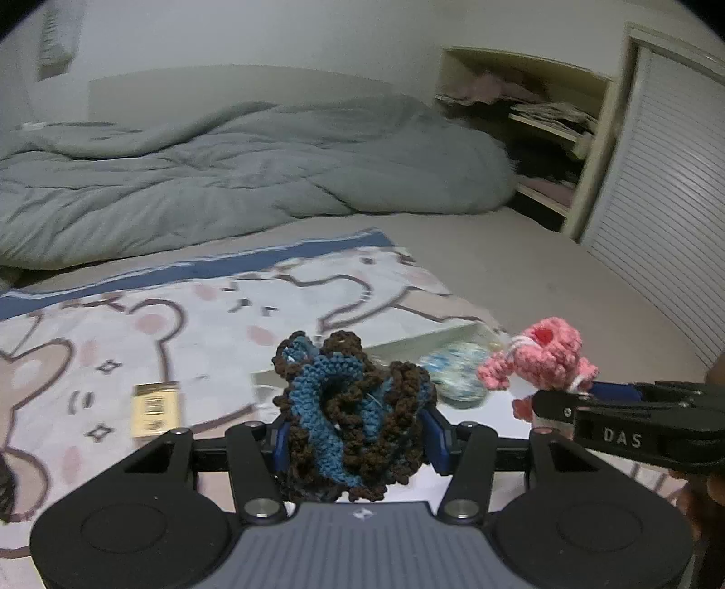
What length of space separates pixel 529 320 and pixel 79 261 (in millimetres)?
914

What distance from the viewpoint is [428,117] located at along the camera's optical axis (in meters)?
1.091

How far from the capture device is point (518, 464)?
3.56 inches

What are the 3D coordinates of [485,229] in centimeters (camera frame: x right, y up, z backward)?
(36.0, 29.7, -91.3)

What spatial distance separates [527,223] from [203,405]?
3.618ft

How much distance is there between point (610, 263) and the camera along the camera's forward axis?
88.3 centimetres

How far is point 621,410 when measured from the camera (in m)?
0.114

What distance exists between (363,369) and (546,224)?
1.188 meters

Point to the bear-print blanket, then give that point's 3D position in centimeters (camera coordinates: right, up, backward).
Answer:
(218, 317), at (-20.7, 1.9, -45.4)

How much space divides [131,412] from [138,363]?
0.254 feet

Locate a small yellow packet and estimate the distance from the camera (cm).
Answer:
(154, 410), 29.4 cm

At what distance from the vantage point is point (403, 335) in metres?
0.485

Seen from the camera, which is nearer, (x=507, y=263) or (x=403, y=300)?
(x=403, y=300)

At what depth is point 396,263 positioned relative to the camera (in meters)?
0.629

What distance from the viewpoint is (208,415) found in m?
0.335

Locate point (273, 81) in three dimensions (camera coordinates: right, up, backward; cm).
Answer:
(-31.2, 86.9, -91.0)

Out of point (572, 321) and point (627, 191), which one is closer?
point (572, 321)

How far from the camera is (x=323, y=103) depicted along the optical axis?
91.4 cm

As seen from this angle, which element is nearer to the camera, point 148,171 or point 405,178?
point 148,171
